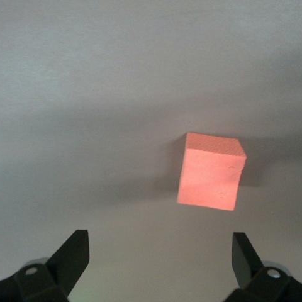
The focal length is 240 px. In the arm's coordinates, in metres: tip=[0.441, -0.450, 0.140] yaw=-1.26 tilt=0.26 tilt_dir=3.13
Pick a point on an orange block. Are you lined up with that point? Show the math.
Orange block: at (211, 170)
Going straight down, the gripper lands at: (177, 165)
Offset right in the image ≈ 0.038 m
Offset up in the image ≈ 0.019 m, after correcting for the viewing angle (in raw pixels, the point is below the landing spot)
Image right, in the arm's axes = (cos(yaw), sin(yaw)) = (cos(-1.26), sin(-1.26)) = (0.306, -0.952)
Image up, in the arm's axes = (-sin(yaw), cos(yaw)) = (0.952, 0.306)
Move = offset right × image right + offset up × image up = 0.038 × (0.306, -0.952) + 0.019 × (0.952, 0.306) = (0.030, -0.030) m
Goal = tip + move = (0.441, -0.450) + (0.030, -0.030) = (0.471, -0.480) m
Length of the move = √(0.030² + (-0.030)²) = 0.042 m
Lined up (within 0.02 m)? 0.042 ≥ 0.02, so no
